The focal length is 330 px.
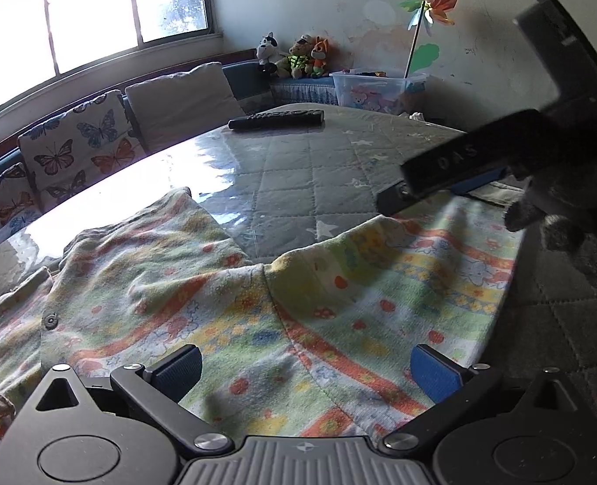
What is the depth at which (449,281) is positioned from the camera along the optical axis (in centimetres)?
19.1

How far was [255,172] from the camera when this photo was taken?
14.57 inches

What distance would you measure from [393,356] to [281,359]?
5.6 cm

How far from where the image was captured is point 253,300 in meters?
0.182

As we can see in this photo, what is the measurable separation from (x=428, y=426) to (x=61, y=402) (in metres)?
0.104

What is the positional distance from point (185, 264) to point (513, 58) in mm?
1533

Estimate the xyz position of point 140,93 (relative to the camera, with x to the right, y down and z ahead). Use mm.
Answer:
(-836, -804, 1461)

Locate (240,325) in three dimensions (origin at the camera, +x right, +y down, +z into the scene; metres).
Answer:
(-0.032, 0.045, 0.174)

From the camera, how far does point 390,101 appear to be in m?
1.368

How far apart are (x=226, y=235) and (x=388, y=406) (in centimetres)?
17.1

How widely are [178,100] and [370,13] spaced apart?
1.141 metres

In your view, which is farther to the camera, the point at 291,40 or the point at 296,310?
the point at 291,40

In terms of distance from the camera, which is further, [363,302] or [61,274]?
[61,274]

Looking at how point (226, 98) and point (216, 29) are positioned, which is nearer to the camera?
point (226, 98)

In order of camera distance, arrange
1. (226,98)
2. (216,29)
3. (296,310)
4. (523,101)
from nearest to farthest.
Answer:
(296,310) → (523,101) → (226,98) → (216,29)

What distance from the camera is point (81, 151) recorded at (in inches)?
50.95

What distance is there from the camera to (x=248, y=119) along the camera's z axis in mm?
534

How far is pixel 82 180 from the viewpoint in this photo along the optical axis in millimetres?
1310

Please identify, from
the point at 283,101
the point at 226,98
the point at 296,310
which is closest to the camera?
the point at 296,310

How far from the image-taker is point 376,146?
15.89 inches

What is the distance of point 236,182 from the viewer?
1.161ft

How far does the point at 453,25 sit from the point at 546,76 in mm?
489

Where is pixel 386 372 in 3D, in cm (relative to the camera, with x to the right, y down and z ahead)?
(4.3, 6.2, 14.4)
